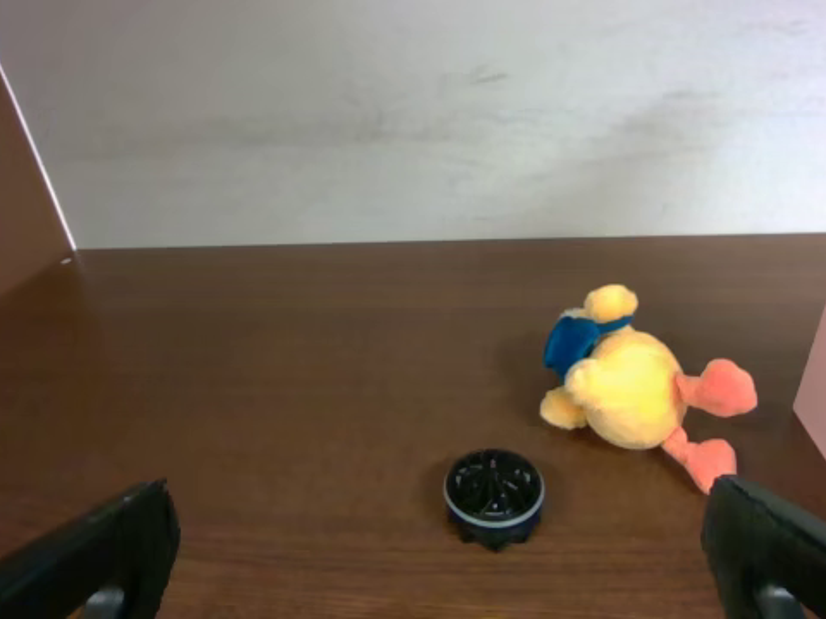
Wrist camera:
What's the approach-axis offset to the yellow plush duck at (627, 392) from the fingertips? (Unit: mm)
183
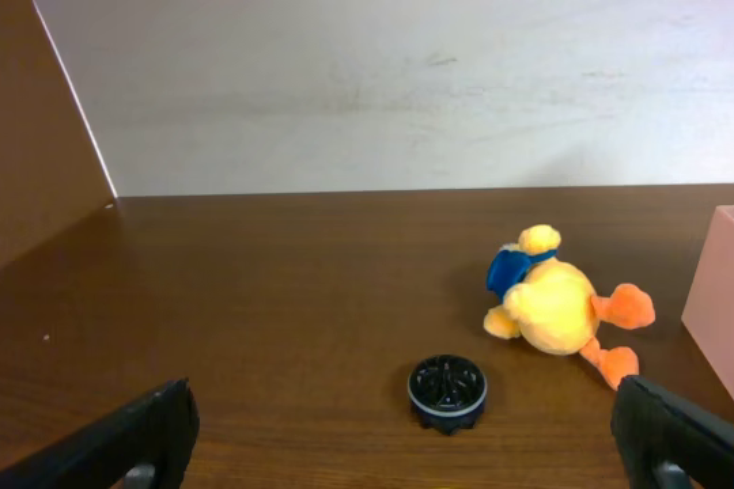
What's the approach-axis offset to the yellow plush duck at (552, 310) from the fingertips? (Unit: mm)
183
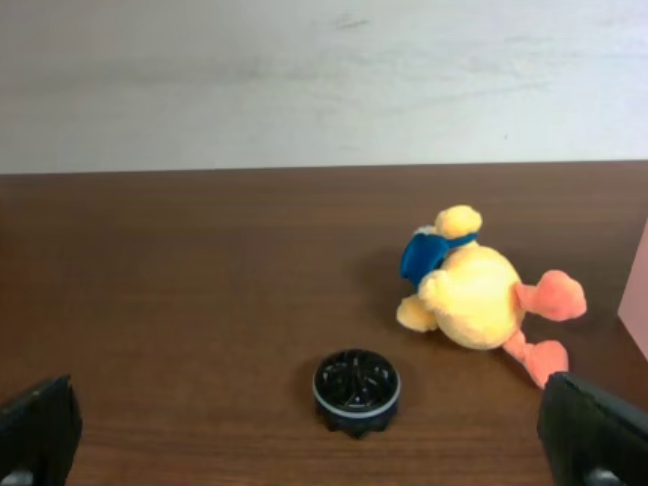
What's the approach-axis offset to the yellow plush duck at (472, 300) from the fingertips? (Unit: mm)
183
